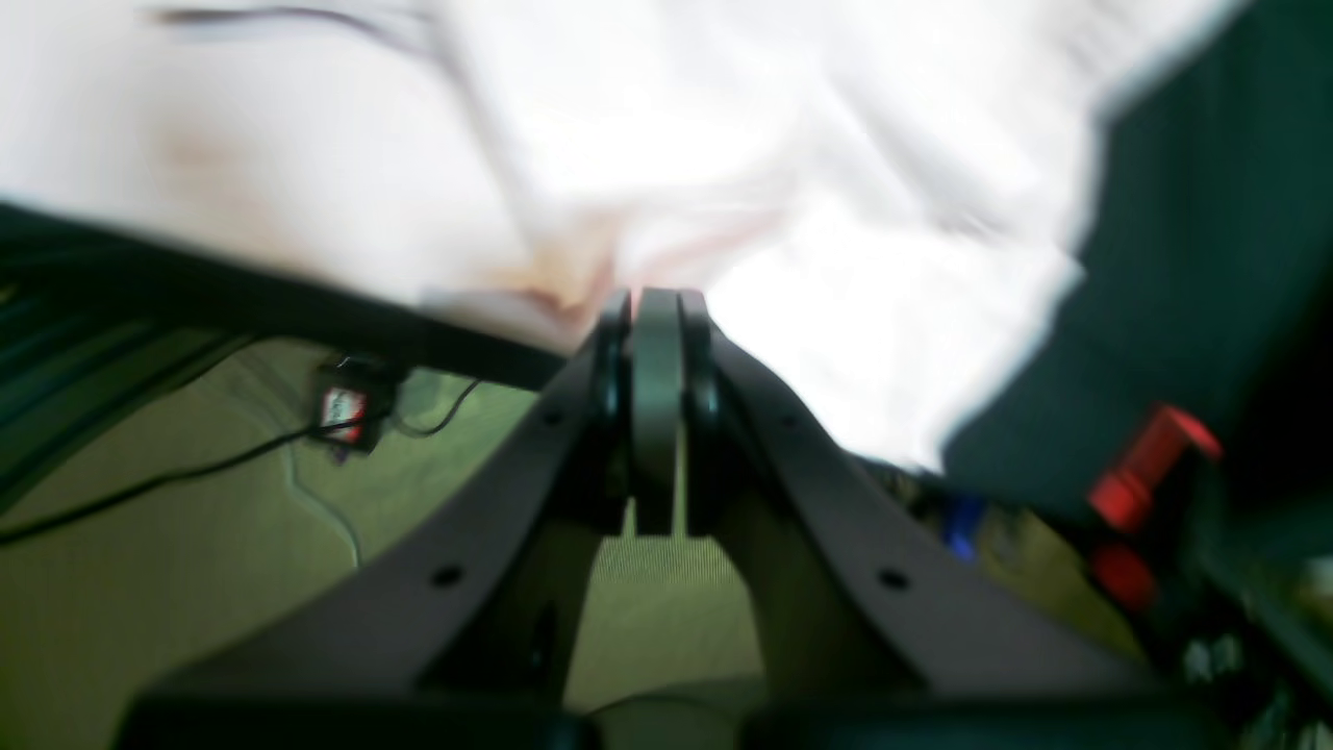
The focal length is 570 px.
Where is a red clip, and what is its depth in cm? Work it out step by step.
Location: (1173, 433)
Edge pixels: (1099, 512), (1200, 422)
Apparent span = sqrt((1200 - 1099)**2 + (512 - 422)**2) = 135 px
Physical span ~ 5.9 cm
Depth = focal length * physical span / apparent span = 570 * 5.9 / 135 = 24.9 cm
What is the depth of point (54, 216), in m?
0.154
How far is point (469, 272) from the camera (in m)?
0.178
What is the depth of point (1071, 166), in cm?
20.0
